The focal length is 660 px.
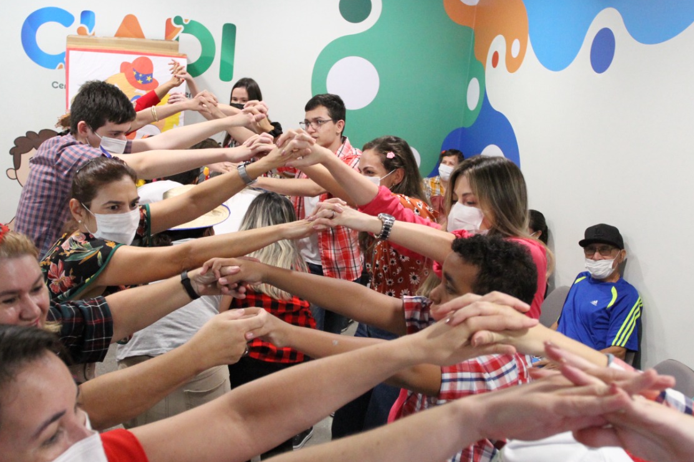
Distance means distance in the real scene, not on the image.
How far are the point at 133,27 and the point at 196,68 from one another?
0.62 meters

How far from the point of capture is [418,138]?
21.5ft

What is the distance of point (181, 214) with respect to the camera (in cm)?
247

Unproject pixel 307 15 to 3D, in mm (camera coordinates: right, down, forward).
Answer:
(-368, -1974, 6077)

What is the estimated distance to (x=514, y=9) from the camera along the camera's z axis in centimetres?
576

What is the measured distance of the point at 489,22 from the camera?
6198 mm

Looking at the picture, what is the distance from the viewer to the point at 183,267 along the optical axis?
2087 millimetres

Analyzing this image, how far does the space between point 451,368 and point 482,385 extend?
3.4 inches

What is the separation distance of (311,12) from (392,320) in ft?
15.6

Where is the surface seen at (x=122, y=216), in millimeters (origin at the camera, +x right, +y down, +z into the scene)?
(-761, -48, 2213)

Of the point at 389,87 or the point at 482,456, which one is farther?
the point at 389,87

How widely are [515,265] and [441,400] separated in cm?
40

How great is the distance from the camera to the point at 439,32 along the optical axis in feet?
21.0

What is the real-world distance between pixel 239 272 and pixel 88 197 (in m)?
0.69

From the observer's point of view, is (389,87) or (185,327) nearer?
(185,327)

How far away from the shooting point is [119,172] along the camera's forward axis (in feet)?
7.25

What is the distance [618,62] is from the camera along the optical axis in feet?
14.3

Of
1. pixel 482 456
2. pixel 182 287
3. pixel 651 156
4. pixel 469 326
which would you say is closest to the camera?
pixel 469 326

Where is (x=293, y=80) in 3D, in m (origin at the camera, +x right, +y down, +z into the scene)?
(-0.50, -1.40, 6.15)

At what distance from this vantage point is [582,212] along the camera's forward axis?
468 cm

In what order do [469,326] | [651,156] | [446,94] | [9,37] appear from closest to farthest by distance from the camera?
[469,326] → [651,156] → [9,37] → [446,94]

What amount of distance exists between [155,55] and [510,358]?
485 centimetres

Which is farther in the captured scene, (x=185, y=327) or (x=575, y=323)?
(x=575, y=323)
